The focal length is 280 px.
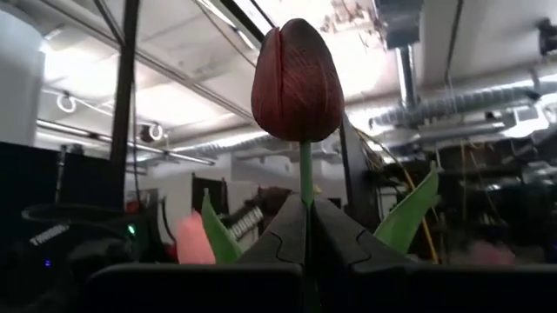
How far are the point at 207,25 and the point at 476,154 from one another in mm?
3847

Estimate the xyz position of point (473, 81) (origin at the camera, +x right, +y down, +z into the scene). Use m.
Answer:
(2.383, -0.947, 3.459)

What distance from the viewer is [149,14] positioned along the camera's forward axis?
2.531 meters

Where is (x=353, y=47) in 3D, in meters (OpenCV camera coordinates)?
(0.705, -1.068, 2.722)

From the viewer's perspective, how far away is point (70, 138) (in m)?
3.637

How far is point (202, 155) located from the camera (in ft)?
16.819

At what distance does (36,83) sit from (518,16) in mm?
4493

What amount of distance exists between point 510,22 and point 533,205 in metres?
2.533

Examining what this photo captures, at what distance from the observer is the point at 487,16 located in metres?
2.595

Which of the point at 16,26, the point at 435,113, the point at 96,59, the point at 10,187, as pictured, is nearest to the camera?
the point at 10,187

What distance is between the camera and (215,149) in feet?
17.042

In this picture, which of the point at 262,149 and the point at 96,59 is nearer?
the point at 96,59

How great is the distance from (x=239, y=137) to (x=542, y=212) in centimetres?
457.3

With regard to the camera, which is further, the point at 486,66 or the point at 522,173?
the point at 522,173

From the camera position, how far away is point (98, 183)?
217.6 centimetres

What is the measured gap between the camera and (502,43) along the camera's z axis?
293.0 centimetres

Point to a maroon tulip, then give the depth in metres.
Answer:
[297, 70], 0.101 metres

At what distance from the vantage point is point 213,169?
5.106 metres
